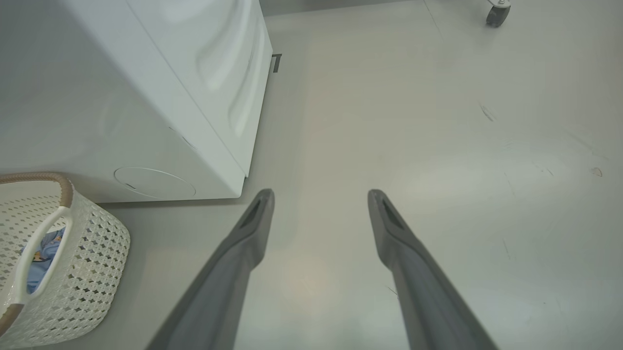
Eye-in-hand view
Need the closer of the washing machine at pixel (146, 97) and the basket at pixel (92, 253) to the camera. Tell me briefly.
The nearer one is the washing machine.
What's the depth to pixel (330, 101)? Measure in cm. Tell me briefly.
That's 55.0 centimetres.
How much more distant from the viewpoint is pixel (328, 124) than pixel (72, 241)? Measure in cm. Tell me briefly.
Looks like 21.2 centimetres.
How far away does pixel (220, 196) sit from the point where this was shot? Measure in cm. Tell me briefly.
About 39.6 centimetres.
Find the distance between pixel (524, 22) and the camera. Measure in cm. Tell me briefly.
Approximately 61.9 centimetres.
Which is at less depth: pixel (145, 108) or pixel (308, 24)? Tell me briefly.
Pixel (145, 108).
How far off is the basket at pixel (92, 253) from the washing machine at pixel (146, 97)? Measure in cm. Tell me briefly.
Around 25.6 centimetres, point to point.
